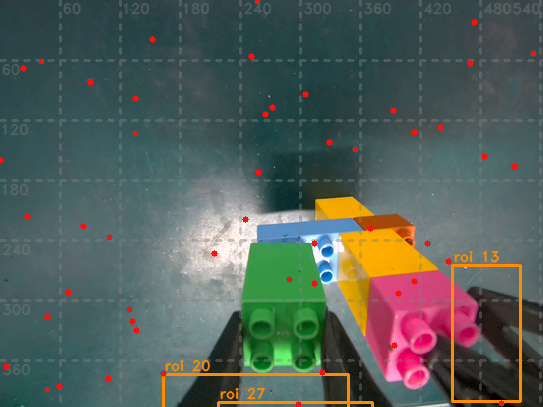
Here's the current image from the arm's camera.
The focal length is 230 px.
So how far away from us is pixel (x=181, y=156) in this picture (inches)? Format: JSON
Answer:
{"value_in": 6.5}
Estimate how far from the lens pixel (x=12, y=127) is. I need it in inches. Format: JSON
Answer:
{"value_in": 6.1}
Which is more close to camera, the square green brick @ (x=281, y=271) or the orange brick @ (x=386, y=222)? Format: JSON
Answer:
{"value": "square green brick"}
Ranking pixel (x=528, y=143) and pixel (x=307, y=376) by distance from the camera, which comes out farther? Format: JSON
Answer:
{"value": "pixel (x=307, y=376)"}
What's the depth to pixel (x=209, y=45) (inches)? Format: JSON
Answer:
{"value_in": 5.8}
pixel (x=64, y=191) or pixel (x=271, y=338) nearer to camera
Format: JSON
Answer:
{"value": "pixel (x=271, y=338)"}
